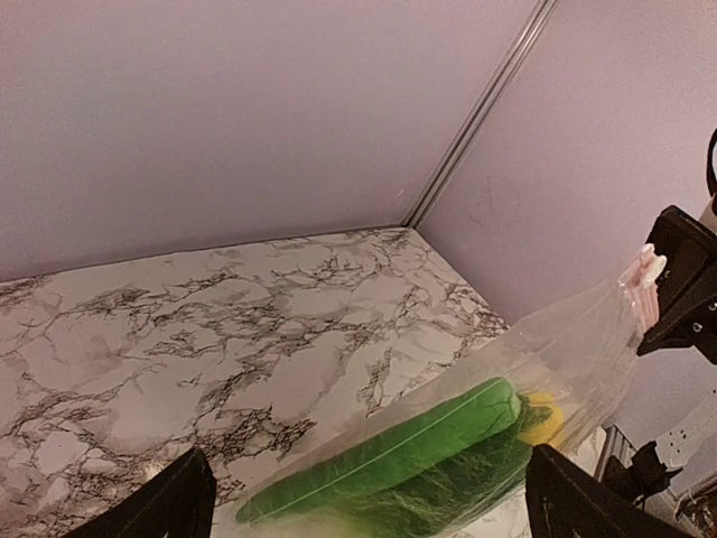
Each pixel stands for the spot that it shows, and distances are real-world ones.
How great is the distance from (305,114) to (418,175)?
1.291 feet

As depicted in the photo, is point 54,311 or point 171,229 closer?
point 54,311

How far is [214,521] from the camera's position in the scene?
287mm

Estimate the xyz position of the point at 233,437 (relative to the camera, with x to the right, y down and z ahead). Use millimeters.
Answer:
(-142, 174, 366)

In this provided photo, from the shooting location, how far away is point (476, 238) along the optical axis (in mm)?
883

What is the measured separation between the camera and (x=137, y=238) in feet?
1.550

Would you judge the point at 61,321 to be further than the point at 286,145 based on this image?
No

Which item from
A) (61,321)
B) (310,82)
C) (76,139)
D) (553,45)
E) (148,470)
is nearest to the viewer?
(148,470)

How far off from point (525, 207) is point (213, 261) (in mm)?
655

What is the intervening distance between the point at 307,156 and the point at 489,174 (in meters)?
0.455

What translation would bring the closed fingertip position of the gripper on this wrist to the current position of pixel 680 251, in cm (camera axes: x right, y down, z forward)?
(19.4, -6.8, 8.5)

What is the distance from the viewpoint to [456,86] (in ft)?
2.319

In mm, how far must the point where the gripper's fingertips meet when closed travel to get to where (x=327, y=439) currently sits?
356

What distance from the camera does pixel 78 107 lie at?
0.300m

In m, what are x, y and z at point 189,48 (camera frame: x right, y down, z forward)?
(-0.201, -0.259, 0.346)

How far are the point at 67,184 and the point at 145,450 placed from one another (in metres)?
0.316

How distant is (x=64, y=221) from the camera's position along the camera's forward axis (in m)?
0.369

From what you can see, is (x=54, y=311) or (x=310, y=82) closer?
(x=54, y=311)

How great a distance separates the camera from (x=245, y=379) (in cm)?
43.0

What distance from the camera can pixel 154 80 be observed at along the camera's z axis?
0.344 meters

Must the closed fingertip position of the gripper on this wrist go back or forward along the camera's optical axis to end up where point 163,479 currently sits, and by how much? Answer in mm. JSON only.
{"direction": "back", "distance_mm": 20}

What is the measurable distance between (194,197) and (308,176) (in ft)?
0.685

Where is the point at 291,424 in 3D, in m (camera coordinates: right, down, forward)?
(-0.086, 0.172, 0.413)

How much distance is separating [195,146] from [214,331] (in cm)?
24.5

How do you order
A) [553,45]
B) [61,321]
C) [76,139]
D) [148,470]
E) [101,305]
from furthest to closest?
[553,45] → [101,305] → [61,321] → [76,139] → [148,470]

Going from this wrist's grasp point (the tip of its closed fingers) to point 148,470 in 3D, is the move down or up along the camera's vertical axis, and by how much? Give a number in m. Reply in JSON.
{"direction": "down", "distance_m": 0.135}

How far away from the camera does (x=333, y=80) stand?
516mm
